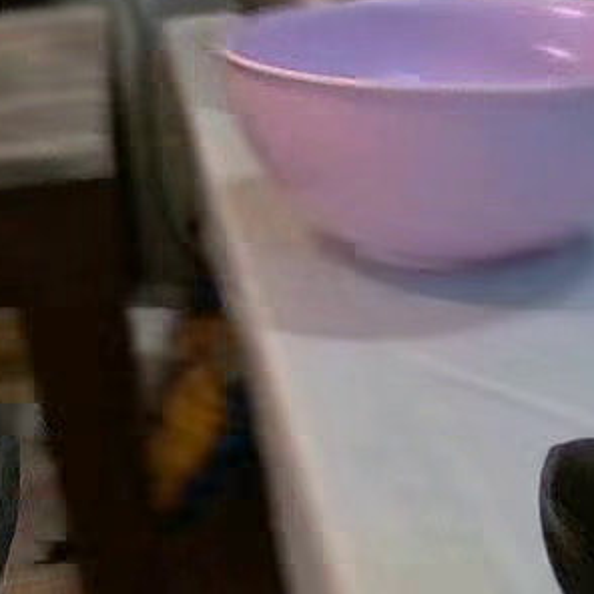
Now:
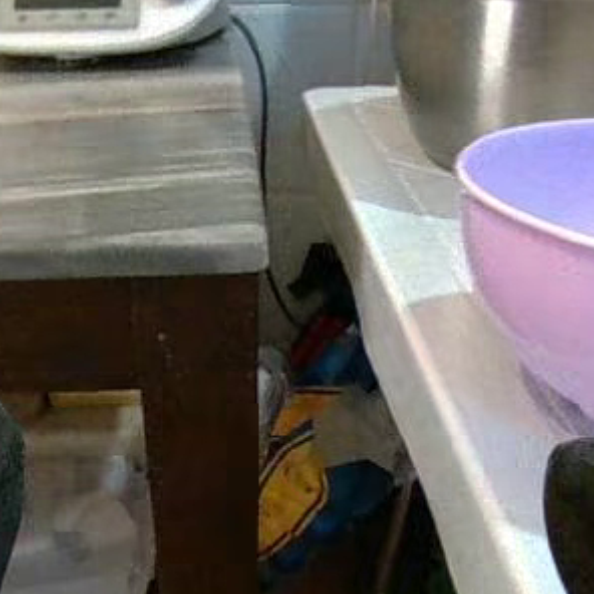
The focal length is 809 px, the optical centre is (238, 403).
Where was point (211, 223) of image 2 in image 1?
[57, 136]
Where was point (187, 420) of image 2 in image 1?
[61, 330]
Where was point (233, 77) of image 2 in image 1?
[98, 12]
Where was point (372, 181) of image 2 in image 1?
[213, 90]
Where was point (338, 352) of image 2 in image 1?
hidden
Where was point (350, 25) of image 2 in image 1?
out of view
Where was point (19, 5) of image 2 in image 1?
out of view
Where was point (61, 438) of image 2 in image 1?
out of view
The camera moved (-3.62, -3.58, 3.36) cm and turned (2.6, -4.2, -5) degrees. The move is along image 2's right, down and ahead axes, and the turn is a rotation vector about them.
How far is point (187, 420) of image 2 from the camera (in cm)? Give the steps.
In image 1: (61, 330)
Lens distortion: small
Corrected for the turn = (61, 330) rotated by (-2.6, 4.2, 5) degrees = (128, 355)
Parallax in y = 355 − 420 = -65 px
Pixels from centre = 355 − 403 = -48 px
Depth = (focal length × move down − pixels from centre × move ahead) ÷ parallax = (809 × (-3.58) − (-48) × 3.36) ÷ (-65) = (-2896.22 − (-161.28)) ÷ (-65) = -2734.94 ÷ (-65) = 42.1 cm
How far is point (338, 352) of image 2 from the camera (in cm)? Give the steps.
In image 1: hidden, so can't triangulate
Depth by eye ≈ 84.1 cm
